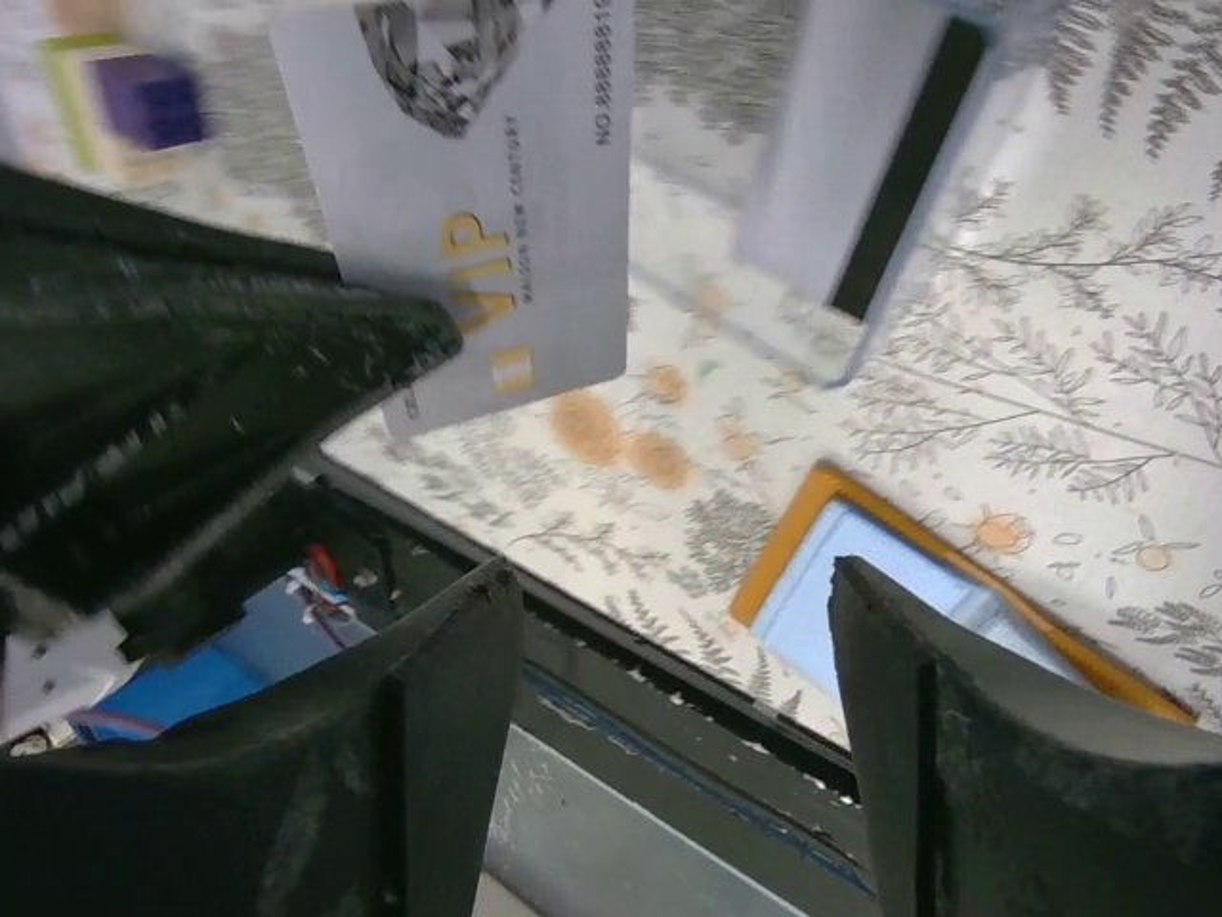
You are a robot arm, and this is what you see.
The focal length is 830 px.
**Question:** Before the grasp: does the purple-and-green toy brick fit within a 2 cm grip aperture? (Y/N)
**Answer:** N

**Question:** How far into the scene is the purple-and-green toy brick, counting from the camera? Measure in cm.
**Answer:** 38.4 cm

